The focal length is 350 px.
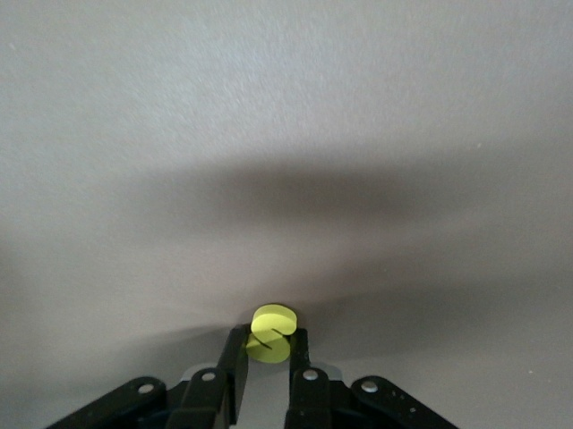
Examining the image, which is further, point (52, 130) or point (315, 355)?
point (315, 355)

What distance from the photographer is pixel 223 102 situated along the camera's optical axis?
0.138 meters

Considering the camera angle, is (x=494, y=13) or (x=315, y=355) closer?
(x=494, y=13)

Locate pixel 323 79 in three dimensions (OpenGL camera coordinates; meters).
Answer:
(0.014, 0.055, -0.136)

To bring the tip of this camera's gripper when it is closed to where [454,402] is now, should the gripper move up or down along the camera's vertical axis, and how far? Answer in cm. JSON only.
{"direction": "down", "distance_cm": 2.8}

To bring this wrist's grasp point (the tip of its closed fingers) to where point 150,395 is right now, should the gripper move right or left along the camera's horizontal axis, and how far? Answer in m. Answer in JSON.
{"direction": "left", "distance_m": 0.032}

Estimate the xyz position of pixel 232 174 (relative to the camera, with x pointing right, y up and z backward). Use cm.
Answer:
(-2.4, 1.8, -14.4)

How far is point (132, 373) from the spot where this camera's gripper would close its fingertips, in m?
0.065

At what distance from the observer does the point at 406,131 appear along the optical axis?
14.1 centimetres

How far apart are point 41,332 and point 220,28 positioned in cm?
15.7

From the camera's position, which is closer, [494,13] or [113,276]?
[494,13]

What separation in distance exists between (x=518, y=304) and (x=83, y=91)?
0.685 feet

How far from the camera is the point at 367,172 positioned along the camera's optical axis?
5.68 inches

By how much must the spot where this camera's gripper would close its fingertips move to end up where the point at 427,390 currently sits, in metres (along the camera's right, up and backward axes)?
(0.077, -0.021, -0.002)

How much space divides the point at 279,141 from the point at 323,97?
0.025 meters

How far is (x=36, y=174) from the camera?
0.473ft

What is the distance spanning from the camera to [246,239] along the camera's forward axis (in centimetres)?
15.0

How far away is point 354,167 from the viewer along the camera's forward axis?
144 mm

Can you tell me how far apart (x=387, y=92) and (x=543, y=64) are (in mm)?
62

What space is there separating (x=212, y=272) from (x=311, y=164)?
6.4 centimetres

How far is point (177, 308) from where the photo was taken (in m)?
0.157

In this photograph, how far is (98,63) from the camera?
0.443ft

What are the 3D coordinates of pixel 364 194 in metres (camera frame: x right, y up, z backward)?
(0.032, 0.010, -0.146)

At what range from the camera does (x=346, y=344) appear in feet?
0.530

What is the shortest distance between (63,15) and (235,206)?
0.097m
